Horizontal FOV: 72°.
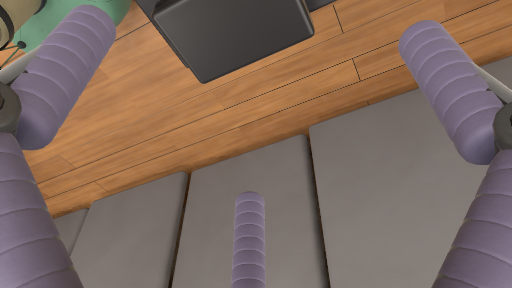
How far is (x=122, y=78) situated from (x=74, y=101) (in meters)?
1.613

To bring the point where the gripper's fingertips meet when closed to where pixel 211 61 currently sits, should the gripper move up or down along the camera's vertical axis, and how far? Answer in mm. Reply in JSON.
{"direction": "up", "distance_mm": 124}

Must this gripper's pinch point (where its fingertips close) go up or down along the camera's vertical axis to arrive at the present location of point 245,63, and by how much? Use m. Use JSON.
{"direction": "up", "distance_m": 0.121}

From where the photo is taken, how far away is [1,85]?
6.8 centimetres

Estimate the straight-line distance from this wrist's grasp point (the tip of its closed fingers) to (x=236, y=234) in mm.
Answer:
59

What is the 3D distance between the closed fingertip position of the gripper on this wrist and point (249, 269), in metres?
0.065

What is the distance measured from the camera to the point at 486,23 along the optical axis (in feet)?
4.495

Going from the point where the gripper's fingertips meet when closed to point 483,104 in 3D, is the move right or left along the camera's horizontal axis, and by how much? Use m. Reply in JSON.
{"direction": "right", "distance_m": 0.050}

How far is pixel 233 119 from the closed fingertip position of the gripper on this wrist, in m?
1.621

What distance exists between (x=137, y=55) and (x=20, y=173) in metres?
1.544

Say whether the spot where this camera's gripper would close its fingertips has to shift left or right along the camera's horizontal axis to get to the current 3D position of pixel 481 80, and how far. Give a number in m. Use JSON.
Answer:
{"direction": "right", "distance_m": 0.053}

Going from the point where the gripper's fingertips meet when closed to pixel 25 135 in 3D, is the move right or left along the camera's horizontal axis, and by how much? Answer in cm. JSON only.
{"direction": "left", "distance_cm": 4.8}

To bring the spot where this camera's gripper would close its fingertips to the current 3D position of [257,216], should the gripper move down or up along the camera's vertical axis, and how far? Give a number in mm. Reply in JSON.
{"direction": "down", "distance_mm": 47}

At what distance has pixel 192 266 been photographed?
1500 mm

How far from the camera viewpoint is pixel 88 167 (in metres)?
2.019

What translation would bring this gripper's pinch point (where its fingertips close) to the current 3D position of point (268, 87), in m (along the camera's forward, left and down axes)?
(1.471, -0.057, -0.244)

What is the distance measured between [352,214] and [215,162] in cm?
92.7

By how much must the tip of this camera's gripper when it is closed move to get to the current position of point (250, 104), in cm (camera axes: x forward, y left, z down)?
(154.4, 2.6, -17.4)

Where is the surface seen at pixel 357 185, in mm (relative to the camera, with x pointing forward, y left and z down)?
(1339, -388, 159)

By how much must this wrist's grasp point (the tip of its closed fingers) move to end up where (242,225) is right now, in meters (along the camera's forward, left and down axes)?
(0.023, 0.006, 0.050)
